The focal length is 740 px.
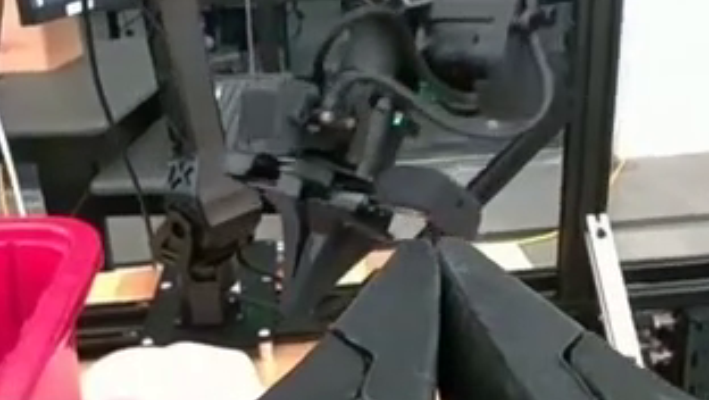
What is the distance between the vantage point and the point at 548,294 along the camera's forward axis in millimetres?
769

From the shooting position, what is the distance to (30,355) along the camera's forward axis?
36.0cm

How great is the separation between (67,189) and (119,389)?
480 mm

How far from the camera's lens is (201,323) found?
2.354 feet

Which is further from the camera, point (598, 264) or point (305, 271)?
point (598, 264)

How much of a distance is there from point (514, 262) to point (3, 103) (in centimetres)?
75.5

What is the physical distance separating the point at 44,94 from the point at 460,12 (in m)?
0.83

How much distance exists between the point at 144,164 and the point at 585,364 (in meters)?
0.99

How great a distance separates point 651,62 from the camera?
3.48 meters

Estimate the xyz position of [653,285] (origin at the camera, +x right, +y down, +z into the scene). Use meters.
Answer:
(0.309, 0.088, 0.763)

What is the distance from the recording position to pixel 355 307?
80 mm

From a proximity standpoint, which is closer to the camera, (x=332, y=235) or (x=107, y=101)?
(x=332, y=235)

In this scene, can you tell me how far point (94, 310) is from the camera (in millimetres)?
763

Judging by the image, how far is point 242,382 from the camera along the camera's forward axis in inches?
23.46

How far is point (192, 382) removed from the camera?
58.7 centimetres

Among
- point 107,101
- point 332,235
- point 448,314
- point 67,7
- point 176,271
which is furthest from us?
point 107,101

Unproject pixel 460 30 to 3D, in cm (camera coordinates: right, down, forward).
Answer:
(6.6, -10.6, 45.5)

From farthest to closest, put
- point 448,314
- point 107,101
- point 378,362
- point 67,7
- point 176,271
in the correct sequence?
point 107,101 > point 67,7 > point 176,271 > point 448,314 > point 378,362

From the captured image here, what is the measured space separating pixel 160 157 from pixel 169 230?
0.36 metres

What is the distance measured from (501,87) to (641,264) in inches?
16.92

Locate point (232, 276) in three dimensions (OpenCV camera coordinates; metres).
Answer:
(-0.117, 0.073, 0.720)

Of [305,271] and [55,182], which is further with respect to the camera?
[55,182]

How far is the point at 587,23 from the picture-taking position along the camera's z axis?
2.103ft
